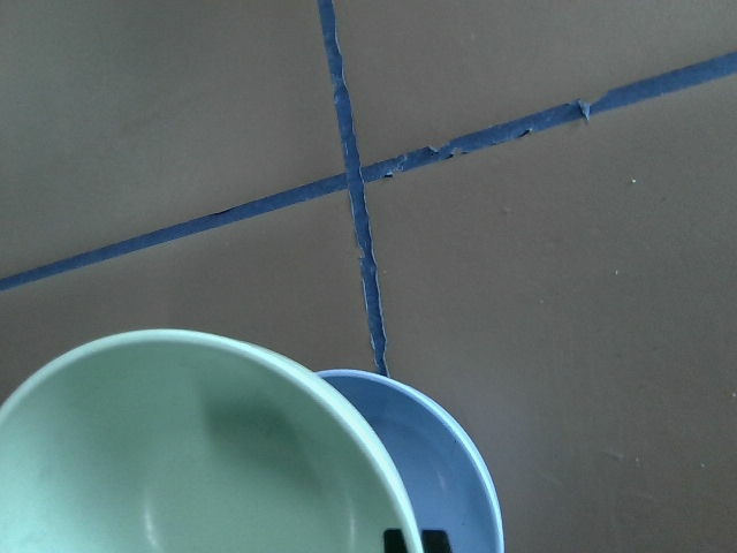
In this image, which is closer: the green bowl @ (173, 461) or the blue bowl @ (443, 461)? the green bowl
Is distance camera to the spot at pixel (367, 524) smaller than 40 centimetres? yes
Which has the larger depth value, the spot at pixel (439, 206) or the spot at pixel (145, 351)? the spot at pixel (439, 206)
In this picture, how far from the camera is the spot at pixel (447, 313)? Roughly is fine. 30 centimetres
Work out how far the spot at pixel (71, 57) is from the camera's viewpoint. Roughly is fine. 44 centimetres
Is the spot at pixel (378, 107) in front of the spot at pixel (666, 505), as seen from the camera? no
